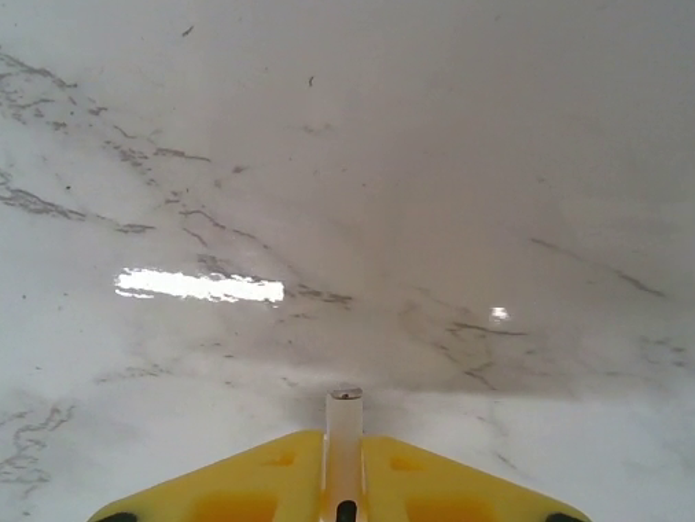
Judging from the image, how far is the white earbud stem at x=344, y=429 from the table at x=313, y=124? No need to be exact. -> 0.05 metres
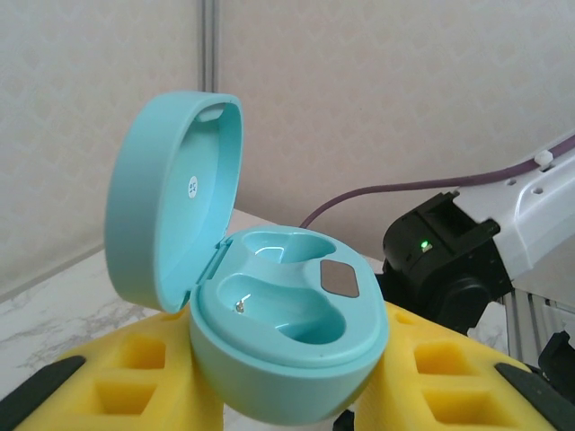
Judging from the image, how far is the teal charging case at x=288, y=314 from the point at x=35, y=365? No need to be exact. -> 0.51 metres
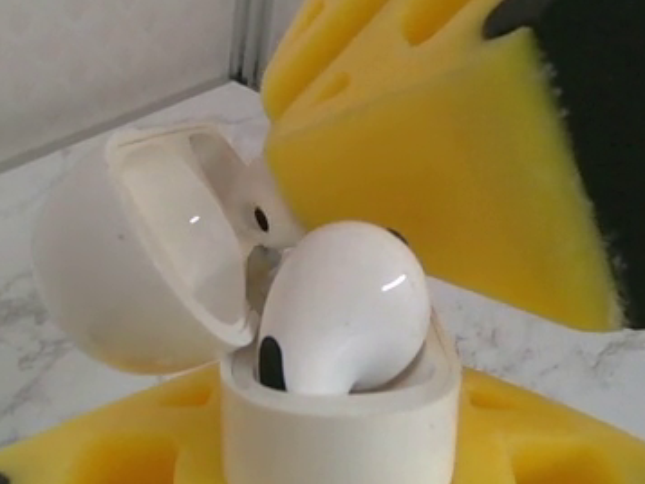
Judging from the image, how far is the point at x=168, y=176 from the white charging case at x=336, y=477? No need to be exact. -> 0.03 metres
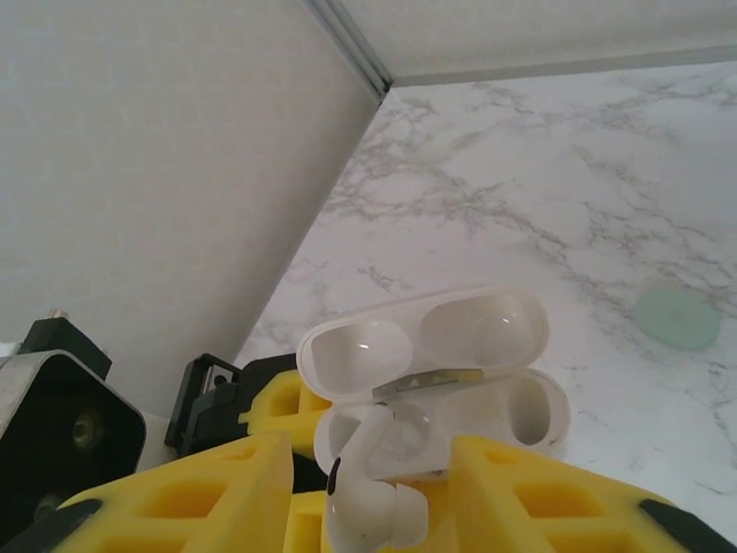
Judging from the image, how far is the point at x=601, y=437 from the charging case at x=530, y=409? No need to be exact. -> 0.33 metres
